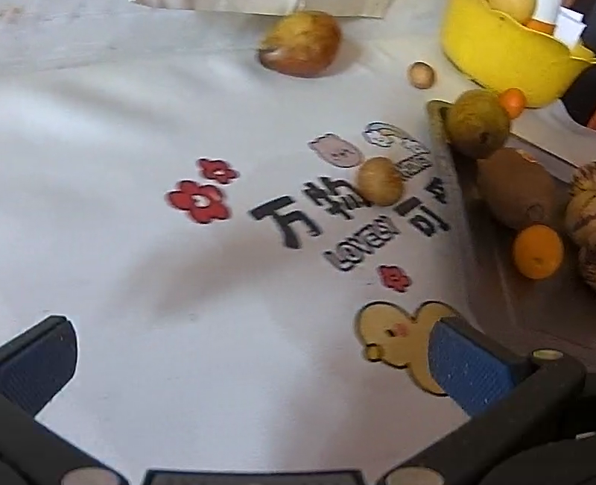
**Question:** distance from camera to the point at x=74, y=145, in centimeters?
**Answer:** approx. 25.7cm

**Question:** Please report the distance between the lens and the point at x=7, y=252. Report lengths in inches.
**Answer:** approx. 7.7in

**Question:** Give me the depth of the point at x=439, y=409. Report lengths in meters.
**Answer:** approx. 0.227m

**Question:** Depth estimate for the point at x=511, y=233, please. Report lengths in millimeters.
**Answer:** approx. 370mm

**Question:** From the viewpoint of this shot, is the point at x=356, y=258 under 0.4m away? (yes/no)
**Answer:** yes

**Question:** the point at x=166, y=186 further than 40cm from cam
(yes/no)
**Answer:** no

